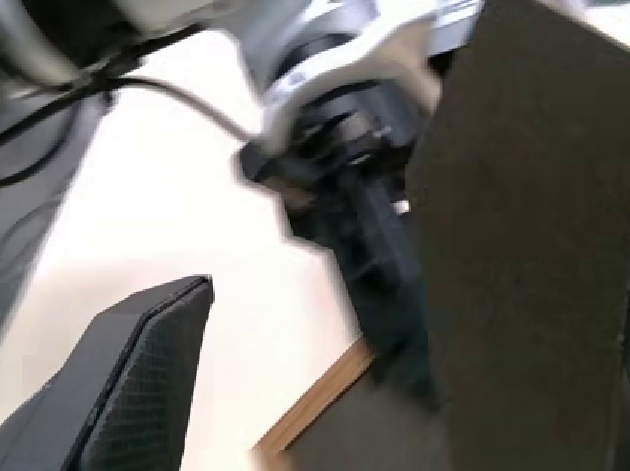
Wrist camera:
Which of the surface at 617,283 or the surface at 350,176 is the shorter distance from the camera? The surface at 617,283.
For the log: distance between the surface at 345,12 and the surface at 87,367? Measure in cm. 18.4 cm.
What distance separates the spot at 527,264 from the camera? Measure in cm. 10.1 cm.
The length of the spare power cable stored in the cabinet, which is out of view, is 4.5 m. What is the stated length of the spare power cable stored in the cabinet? The stated length of the spare power cable is 4.5 m.
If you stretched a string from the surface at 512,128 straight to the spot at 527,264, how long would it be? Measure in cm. 2.4 cm.
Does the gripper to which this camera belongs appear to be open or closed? It appears open.
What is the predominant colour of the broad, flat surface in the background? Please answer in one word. White
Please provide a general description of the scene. The image shows a blurred, close view of a second robotic arm, with white and black parts and a dark end section, against a bright, pale surface. A large dark brown or grey panel-like shape fills the right side, and a dark, textured gripper finger is visible at the lower left. A wooden edge bordering a grey area can be seen near the bottom, and dark cables run across the upper left.
